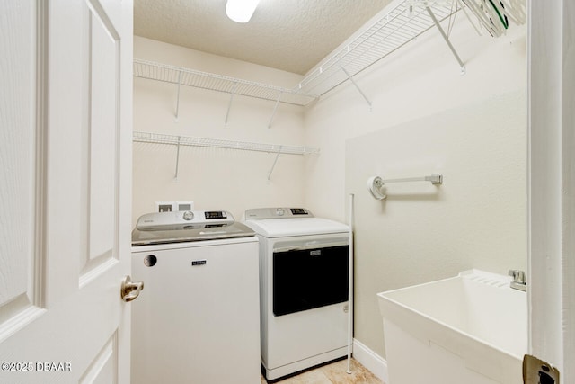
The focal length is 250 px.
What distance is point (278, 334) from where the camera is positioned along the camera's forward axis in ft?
5.74

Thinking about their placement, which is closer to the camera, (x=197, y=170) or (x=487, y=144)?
(x=487, y=144)

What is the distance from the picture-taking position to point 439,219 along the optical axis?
141cm

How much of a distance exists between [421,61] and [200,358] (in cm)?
222

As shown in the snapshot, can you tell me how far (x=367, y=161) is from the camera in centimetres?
190

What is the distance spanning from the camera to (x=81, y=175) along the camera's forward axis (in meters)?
0.55

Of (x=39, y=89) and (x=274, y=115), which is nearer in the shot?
(x=39, y=89)

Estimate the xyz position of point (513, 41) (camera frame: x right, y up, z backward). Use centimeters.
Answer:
(100, 67, -112)

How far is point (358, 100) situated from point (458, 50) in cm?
76

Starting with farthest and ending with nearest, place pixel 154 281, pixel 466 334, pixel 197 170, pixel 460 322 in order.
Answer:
pixel 197 170 → pixel 154 281 → pixel 460 322 → pixel 466 334

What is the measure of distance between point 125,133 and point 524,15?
1.56 m

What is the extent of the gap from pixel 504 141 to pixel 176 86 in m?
2.29

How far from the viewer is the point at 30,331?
1.26ft

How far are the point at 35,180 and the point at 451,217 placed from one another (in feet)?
5.25

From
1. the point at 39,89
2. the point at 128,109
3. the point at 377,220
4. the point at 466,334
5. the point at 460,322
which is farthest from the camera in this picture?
the point at 377,220

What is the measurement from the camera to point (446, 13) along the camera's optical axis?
4.43ft

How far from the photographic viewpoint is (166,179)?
6.92 feet

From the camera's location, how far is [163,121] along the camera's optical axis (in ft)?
6.91

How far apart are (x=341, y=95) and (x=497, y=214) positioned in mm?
1496

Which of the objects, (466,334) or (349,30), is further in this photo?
(349,30)

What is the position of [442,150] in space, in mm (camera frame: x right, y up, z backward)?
(857, 229, -1396)

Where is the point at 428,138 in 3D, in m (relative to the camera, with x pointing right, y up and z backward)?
(0.82, 0.31, -1.47)

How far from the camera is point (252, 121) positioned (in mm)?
2451
